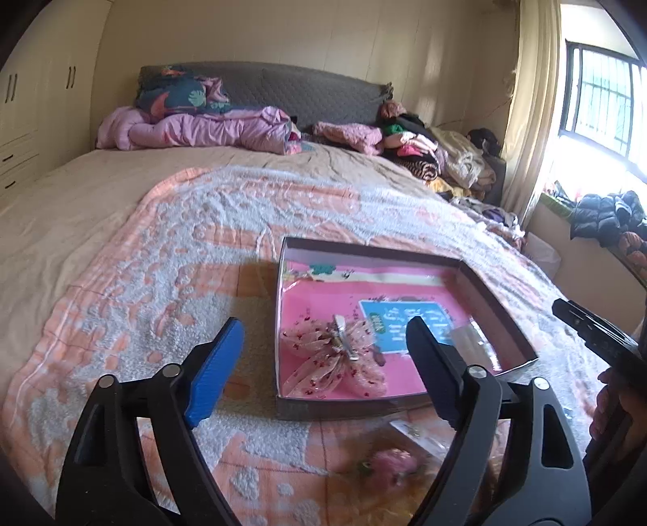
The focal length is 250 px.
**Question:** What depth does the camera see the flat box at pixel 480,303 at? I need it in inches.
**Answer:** The camera depth at the flat box at pixel 480,303 is 12.7 in.

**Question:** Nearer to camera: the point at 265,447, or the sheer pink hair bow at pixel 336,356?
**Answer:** Between the point at 265,447 and the sheer pink hair bow at pixel 336,356, the one that comes first in depth is the point at 265,447.

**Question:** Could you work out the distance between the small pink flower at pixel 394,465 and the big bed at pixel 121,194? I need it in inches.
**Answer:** The distance separating the small pink flower at pixel 394,465 and the big bed at pixel 121,194 is roughly 27.6 in.

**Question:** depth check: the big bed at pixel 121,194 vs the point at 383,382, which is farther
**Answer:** Comparing the big bed at pixel 121,194 with the point at 383,382, the object at greater depth is the big bed at pixel 121,194.

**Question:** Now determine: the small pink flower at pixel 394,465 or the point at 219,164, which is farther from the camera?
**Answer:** Of the small pink flower at pixel 394,465 and the point at 219,164, the one sitting further away is the point at 219,164.

